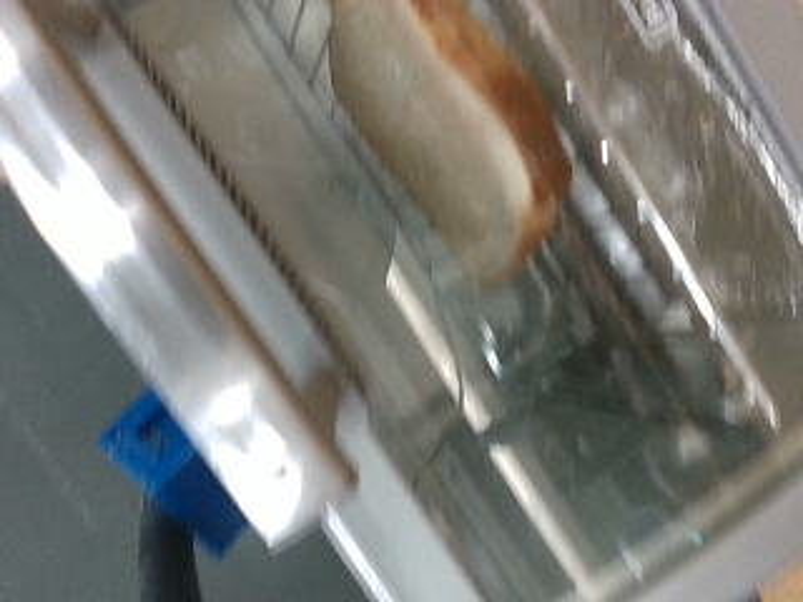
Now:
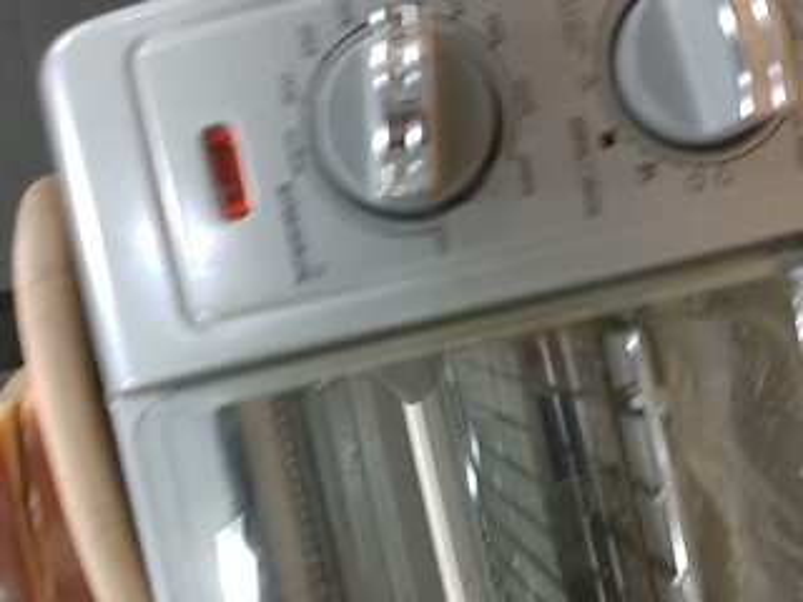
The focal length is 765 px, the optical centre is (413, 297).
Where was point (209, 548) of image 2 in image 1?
out of view
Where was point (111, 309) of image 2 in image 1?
out of view
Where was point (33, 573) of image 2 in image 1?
out of view
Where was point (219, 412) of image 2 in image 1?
out of view
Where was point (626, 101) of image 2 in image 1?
out of view
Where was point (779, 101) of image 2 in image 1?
out of view
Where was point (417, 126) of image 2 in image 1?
out of view
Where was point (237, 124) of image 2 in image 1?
out of view
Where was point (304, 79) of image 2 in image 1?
out of view
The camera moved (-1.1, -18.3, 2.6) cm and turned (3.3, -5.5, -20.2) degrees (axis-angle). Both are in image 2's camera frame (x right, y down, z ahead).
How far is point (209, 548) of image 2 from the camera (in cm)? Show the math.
In image 1: out of view, so can't triangulate
Depth by eye: about 16.9 cm
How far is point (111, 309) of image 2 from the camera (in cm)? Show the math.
In image 1: out of view, so can't triangulate
Depth by eye: about 16.4 cm
